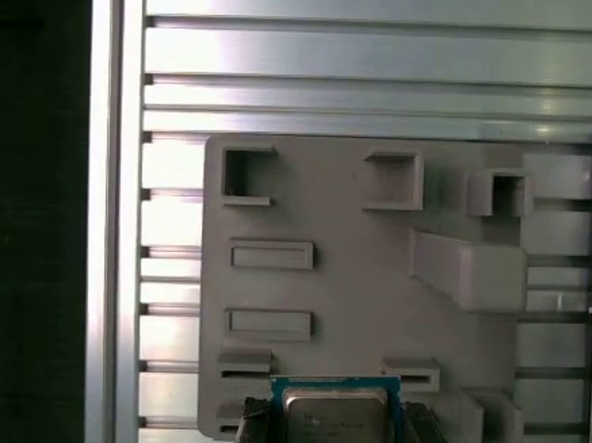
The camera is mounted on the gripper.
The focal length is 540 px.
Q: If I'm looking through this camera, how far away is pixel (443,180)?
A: Pixel (443,180) is at a depth of 366 mm.
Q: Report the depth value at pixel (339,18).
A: The z-distance from the camera to pixel (339,18) is 368 mm.
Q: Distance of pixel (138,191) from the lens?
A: The distance between the lens and pixel (138,191) is 373 mm.
